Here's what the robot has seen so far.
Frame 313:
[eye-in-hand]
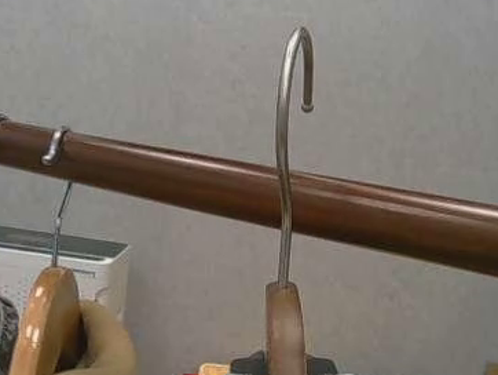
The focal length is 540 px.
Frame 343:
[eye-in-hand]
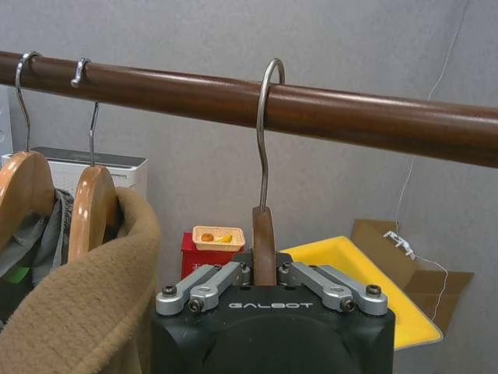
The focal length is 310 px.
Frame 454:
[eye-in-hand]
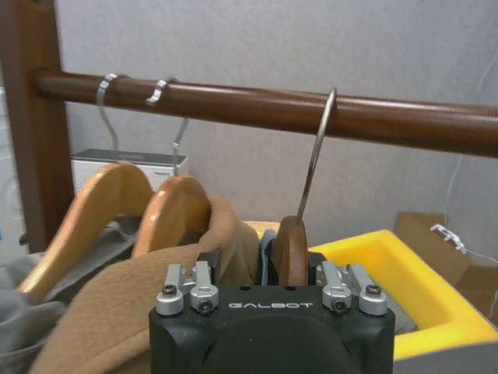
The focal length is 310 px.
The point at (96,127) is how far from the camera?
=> The point at (96,127) sits 1.74 m from the camera.
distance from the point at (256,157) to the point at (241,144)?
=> The distance from the point at (256,157) to the point at (241,144) is 0.12 m.
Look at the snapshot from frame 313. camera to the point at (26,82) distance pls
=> The point at (26,82) appears at a camera distance of 1.78 m.
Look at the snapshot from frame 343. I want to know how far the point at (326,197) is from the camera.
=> The image puts the point at (326,197) at a depth of 1.90 m.
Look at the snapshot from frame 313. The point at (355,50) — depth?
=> Along the camera's viewing axis, the point at (355,50) is 1.77 m out.
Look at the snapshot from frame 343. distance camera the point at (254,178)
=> Measured from the camera, the point at (254,178) is 1.82 m away.
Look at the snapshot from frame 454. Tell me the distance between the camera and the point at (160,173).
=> The camera is separated from the point at (160,173) by 1.40 m.
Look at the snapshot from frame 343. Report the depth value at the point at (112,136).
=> As far as I can tell, the point at (112,136) is 1.68 m from the camera.
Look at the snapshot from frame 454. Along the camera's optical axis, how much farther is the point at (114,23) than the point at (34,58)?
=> The distance from the camera to the point at (114,23) exceeds that to the point at (34,58) by 1.30 m.
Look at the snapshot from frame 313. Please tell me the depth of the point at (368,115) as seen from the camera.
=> The camera sees the point at (368,115) at a depth of 1.79 m.
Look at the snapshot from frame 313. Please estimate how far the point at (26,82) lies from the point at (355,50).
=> The 3D distance between the point at (26,82) and the point at (355,50) comes to 1.06 m.
